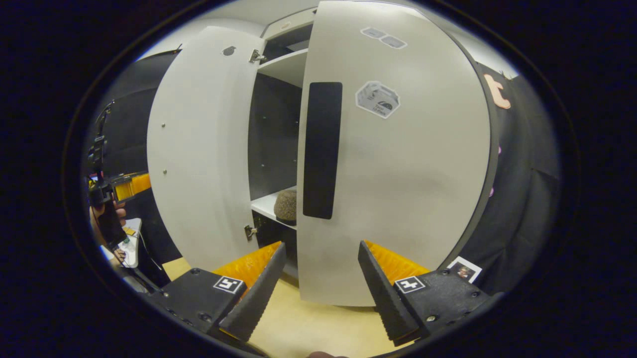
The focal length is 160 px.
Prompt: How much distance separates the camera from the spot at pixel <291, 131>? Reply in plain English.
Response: Somewhere near 53.5 cm.

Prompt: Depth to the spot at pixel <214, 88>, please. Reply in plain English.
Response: About 25.1 cm from the camera.

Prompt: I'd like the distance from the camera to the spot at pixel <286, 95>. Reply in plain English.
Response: 46.8 cm from the camera.

